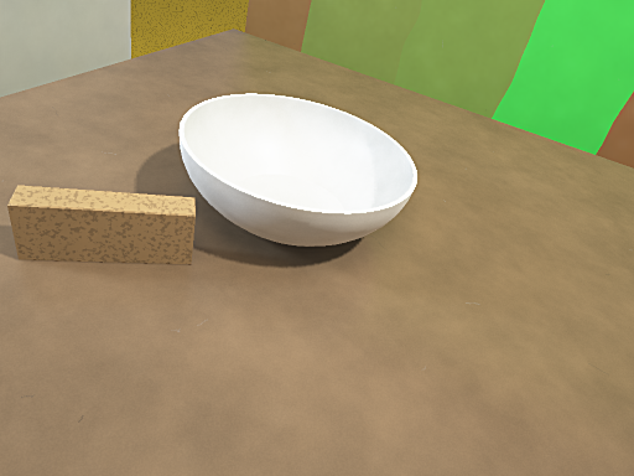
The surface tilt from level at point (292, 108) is 82 degrees.
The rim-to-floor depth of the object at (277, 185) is 5.9 cm.
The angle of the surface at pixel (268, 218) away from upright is 15 degrees.
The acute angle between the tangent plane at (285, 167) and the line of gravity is 55 degrees.
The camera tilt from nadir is 54 degrees.
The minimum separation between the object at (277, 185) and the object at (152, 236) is 0.9 cm.
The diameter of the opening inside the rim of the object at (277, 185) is 17.9 cm.
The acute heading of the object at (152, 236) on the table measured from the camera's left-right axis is 12 degrees.
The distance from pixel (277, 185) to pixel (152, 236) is 14.9 cm.
